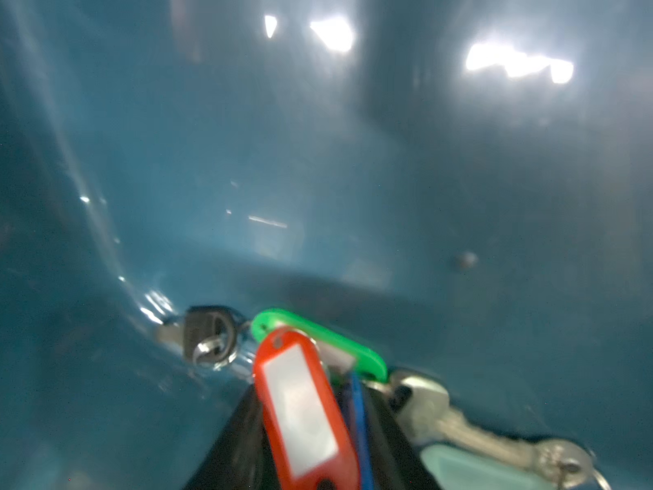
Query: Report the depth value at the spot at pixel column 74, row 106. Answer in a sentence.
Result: I'd estimate 0.066 m.
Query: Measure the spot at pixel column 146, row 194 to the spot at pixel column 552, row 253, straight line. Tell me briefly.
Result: Around 0.111 m, point to point.
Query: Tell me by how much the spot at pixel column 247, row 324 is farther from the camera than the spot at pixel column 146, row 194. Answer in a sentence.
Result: I'd say 0.024 m.
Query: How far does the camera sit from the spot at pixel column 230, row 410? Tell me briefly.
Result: 0.109 m from the camera.
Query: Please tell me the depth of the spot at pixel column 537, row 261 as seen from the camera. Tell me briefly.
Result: Depth: 0.072 m.
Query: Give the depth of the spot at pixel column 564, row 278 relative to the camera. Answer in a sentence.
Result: I'd say 0.073 m.
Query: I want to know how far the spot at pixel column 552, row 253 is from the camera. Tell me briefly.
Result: Roughly 0.070 m.
